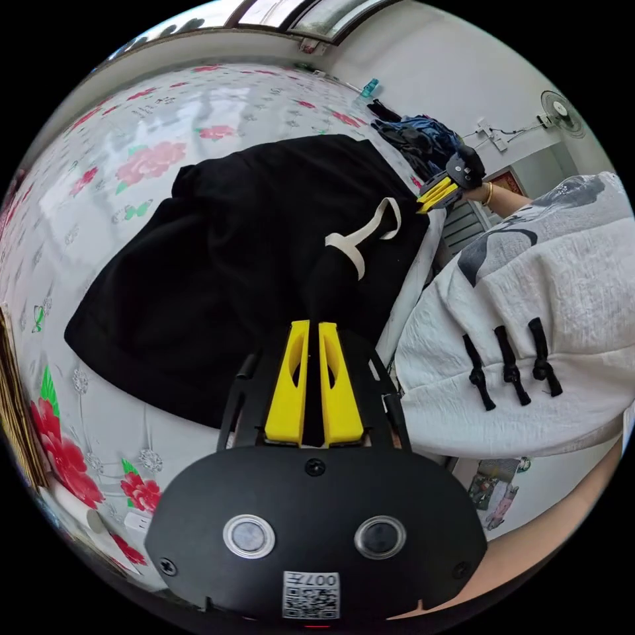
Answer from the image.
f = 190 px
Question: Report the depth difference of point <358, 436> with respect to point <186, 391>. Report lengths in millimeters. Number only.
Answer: -71

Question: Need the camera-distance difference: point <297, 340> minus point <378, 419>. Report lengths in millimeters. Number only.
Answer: 41

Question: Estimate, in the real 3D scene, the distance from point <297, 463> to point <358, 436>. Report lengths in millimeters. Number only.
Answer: 26

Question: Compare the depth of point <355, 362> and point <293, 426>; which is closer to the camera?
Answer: point <293, 426>

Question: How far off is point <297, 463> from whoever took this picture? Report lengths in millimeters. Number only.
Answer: 46

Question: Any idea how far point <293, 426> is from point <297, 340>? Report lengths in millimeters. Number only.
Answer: 53

